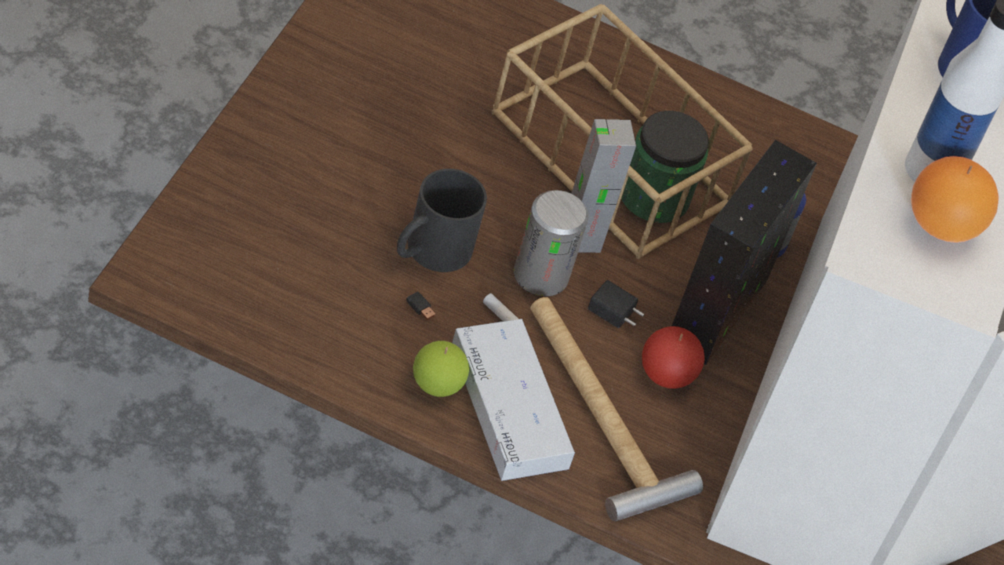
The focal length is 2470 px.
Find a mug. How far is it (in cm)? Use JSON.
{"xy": [445, 220], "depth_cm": 282.1}
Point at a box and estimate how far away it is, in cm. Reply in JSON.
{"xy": [513, 400], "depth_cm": 275.1}
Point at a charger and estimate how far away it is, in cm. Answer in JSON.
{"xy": [614, 304], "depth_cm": 287.6}
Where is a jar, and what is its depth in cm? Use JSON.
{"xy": [666, 162], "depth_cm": 291.6}
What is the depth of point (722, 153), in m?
3.093
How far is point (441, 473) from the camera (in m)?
3.467
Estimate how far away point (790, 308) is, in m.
2.901
